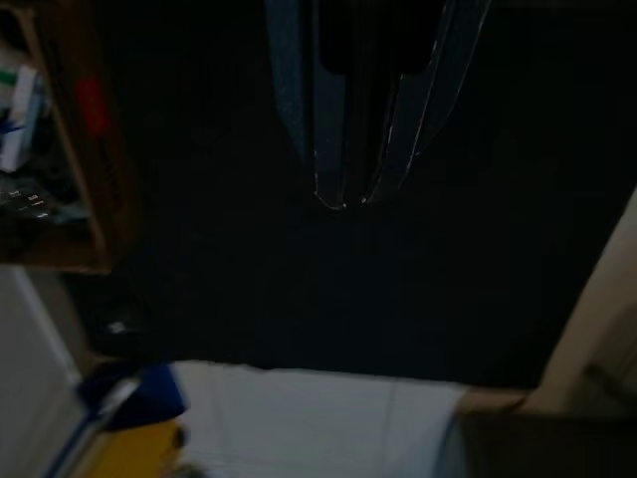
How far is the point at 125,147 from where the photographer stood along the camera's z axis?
28.00 inches

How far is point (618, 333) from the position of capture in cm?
86.9

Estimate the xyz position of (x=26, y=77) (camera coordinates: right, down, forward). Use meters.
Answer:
(-0.382, -0.220, 0.510)

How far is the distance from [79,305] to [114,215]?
1.292 feet

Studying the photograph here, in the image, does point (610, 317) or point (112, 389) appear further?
point (112, 389)

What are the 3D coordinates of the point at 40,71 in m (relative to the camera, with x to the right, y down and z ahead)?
(-0.364, -0.228, 0.510)

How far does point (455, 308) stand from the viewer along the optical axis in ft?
2.770

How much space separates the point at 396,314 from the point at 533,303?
28.9 centimetres

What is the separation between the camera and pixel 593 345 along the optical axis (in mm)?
890

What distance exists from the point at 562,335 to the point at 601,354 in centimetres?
12.0

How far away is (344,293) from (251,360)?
320 millimetres

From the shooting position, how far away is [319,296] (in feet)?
2.802

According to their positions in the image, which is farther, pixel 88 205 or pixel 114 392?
pixel 114 392

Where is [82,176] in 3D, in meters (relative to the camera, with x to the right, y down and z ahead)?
(-0.362, -0.105, 0.598)

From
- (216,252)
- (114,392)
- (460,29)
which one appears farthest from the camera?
(114,392)

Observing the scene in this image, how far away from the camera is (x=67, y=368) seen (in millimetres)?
1008

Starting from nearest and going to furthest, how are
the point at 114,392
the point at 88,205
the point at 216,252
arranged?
the point at 88,205
the point at 216,252
the point at 114,392

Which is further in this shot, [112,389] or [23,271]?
[112,389]

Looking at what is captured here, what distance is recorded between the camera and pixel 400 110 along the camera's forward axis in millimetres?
74

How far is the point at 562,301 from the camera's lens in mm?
826

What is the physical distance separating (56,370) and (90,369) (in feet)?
0.340

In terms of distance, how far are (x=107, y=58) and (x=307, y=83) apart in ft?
2.342

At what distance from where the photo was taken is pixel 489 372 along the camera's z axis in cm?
93.8
